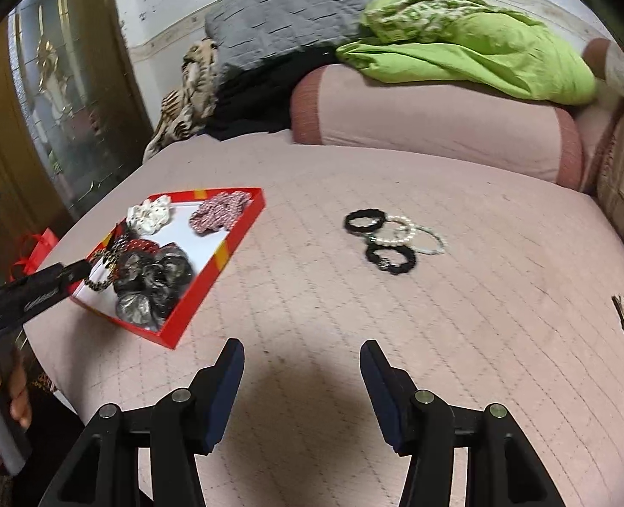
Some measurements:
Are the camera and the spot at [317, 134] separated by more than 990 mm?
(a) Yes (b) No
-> (b)
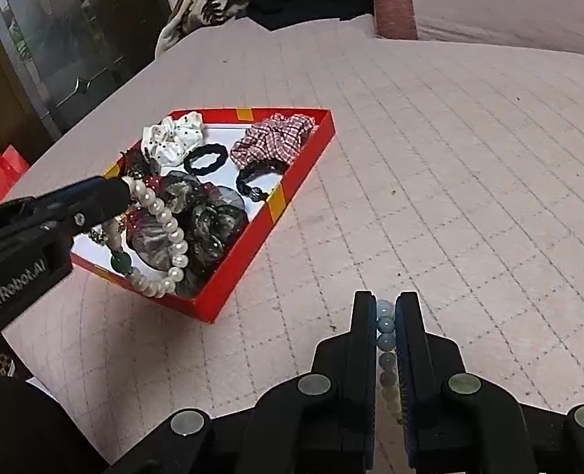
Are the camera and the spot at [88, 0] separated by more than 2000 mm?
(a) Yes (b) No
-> (b)
